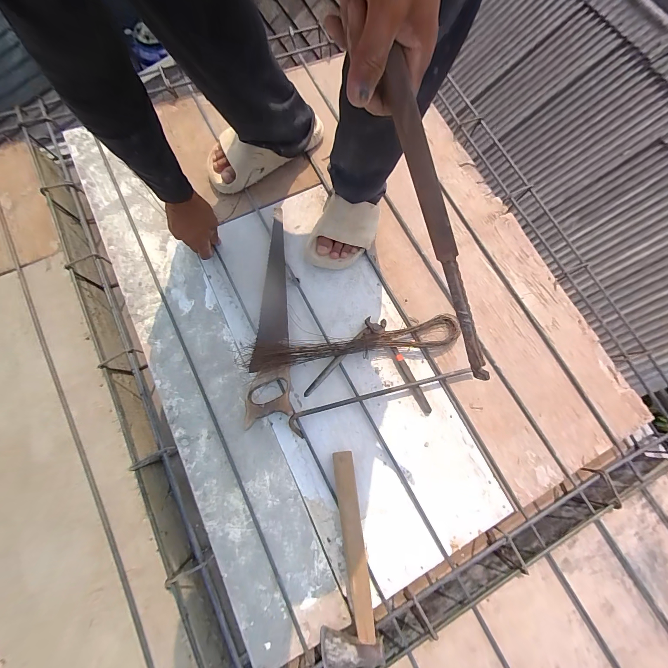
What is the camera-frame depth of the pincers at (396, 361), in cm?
62.7
